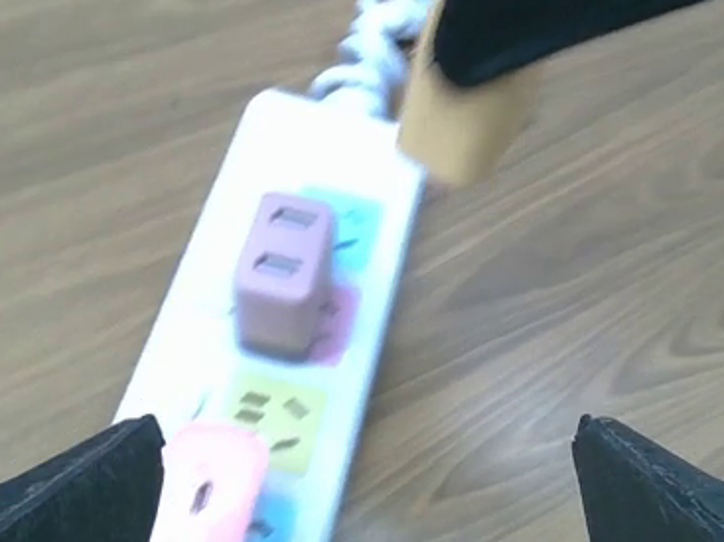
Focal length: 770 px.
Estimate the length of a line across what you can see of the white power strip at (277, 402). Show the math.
Actual size: about 7.8 cm
Edge pixels: (138, 366), (361, 424)
Size in the image = sqrt((361 - 138)^2 + (424 - 366)^2) = 230 px
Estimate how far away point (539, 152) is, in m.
0.375
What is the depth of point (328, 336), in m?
0.276
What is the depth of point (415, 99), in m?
0.195
